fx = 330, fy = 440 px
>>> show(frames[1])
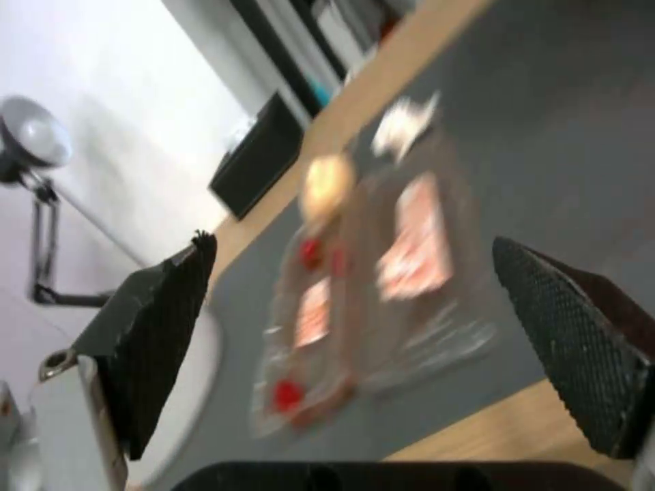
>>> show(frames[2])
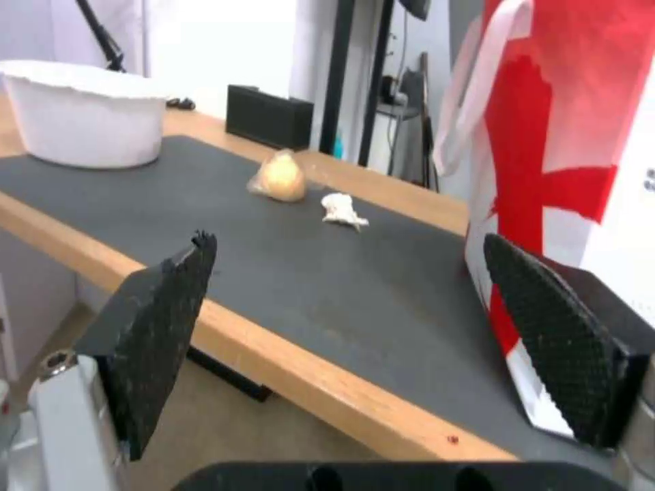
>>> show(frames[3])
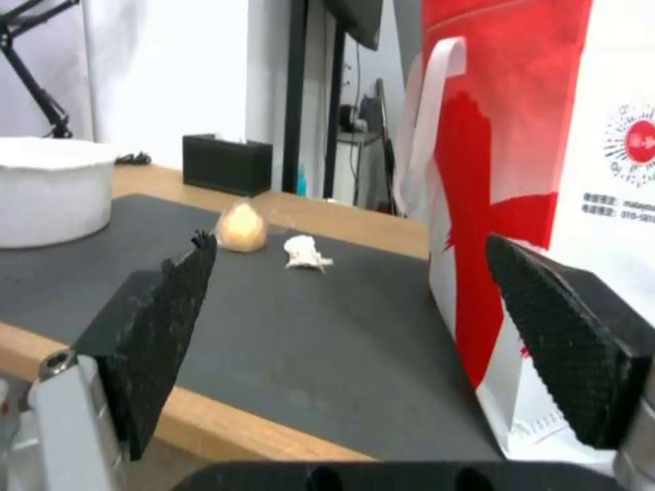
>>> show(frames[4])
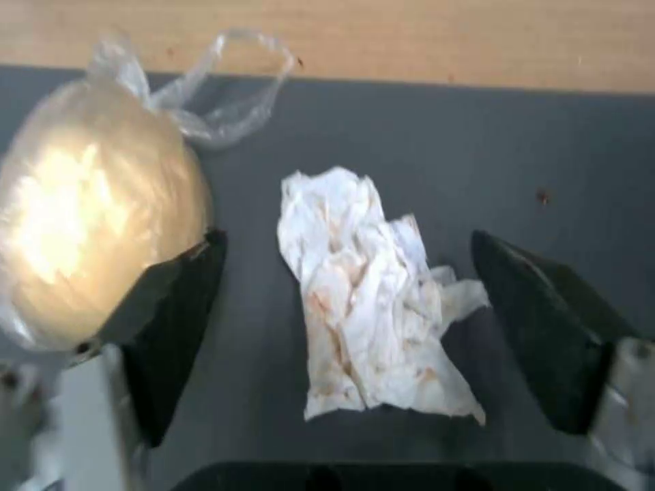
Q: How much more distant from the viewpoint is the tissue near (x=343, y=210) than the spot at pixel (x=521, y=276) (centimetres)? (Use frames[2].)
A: That's about 45.2 cm.
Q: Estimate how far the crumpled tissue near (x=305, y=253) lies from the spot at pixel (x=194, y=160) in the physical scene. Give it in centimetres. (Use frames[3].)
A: Estimated: 46.3 cm.
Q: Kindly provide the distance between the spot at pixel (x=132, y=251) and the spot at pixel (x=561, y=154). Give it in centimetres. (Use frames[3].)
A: 53.9 cm
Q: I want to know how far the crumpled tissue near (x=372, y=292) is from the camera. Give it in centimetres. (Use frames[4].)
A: It's 12.3 cm away.
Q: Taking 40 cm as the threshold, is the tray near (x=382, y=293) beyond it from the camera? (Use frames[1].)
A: no
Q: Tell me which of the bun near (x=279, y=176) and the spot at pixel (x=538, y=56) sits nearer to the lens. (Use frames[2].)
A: The spot at pixel (x=538, y=56) is in front.
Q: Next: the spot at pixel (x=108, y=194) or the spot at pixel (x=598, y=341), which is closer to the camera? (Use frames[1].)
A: The spot at pixel (x=598, y=341), it seems.
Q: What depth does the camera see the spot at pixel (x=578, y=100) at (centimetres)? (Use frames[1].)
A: 23.5 cm or so.
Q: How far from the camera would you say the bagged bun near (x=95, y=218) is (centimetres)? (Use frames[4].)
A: It's roughly 11.8 cm from the lens.
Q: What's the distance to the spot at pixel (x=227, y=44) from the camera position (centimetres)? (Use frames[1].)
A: Approximately 85.2 cm.
